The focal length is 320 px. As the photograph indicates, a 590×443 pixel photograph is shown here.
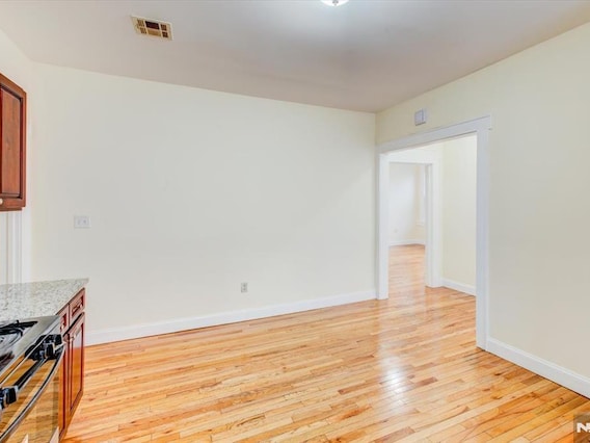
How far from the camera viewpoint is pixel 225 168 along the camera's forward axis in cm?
380

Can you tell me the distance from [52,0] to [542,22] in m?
3.36

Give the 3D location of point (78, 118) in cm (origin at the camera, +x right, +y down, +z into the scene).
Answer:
(-214, -103, 322)

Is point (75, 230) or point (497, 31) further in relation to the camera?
point (75, 230)

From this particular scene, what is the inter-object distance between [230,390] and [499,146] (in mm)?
3168

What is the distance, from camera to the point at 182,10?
2188mm

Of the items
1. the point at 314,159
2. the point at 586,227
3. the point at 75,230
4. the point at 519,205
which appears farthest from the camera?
the point at 314,159

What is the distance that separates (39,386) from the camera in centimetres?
134

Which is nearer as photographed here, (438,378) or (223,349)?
(438,378)

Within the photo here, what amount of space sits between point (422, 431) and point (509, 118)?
2.65 metres

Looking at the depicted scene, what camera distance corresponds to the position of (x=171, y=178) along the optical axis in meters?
3.57

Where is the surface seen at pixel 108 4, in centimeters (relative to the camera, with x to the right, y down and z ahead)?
(-124, -144, 216)

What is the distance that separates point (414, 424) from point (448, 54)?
2.92 meters

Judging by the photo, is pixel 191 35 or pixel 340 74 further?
pixel 340 74

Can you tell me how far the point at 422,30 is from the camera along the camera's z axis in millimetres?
2332

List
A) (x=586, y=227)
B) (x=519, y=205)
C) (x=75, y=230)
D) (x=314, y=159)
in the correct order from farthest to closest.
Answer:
(x=314, y=159) → (x=75, y=230) → (x=519, y=205) → (x=586, y=227)

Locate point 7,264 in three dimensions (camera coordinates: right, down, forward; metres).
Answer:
(-2.43, 0.37, 2.78)

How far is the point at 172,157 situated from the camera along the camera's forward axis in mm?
3561

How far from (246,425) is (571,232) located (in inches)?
109

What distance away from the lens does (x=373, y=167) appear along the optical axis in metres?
4.67

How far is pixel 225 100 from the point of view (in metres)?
3.76

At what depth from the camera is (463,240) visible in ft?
16.6

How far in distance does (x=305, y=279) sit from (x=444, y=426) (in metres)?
2.49
